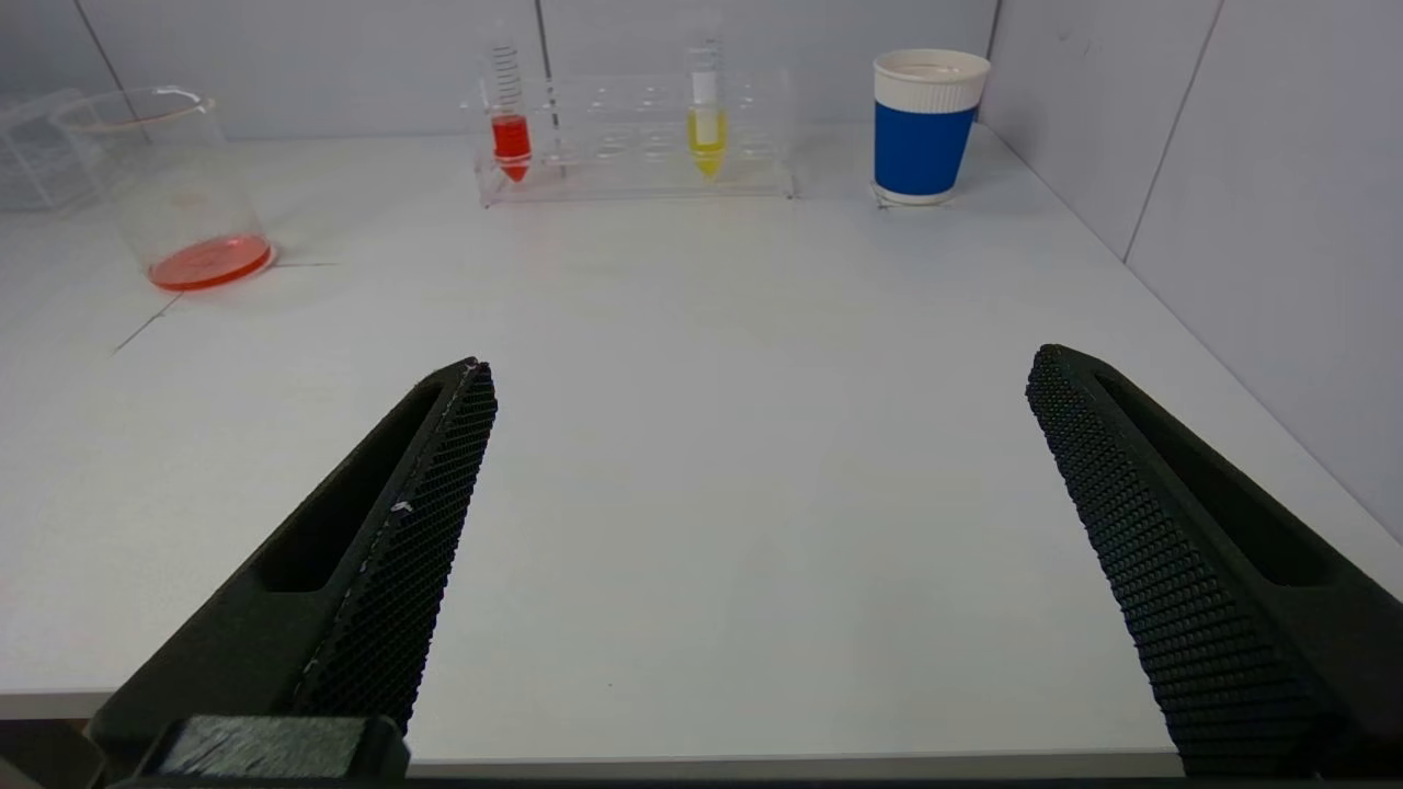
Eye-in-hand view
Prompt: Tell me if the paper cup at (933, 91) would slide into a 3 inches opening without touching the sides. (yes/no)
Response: yes

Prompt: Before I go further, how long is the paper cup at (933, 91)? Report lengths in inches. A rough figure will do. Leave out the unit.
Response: 4

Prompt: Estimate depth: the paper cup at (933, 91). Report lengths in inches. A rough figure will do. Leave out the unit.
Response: 18

